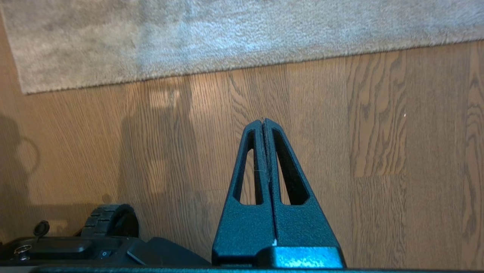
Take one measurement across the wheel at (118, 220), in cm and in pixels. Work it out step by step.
Physical size ~ 11.2 cm
Endpoints: (86, 220), (137, 220)
Apparent size = 137 - 86 = 51 px
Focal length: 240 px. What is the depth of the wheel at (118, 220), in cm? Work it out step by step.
Depth = focal length * physical size / apparent size = 240 * 11.2 / 51 = 52.7 cm
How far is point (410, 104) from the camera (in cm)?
52.3
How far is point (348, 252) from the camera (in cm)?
57.7
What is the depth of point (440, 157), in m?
0.543
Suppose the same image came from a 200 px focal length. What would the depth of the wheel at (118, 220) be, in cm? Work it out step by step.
Depth = focal length * physical size / apparent size = 200 * 11.2 / 51 = 43.9 cm
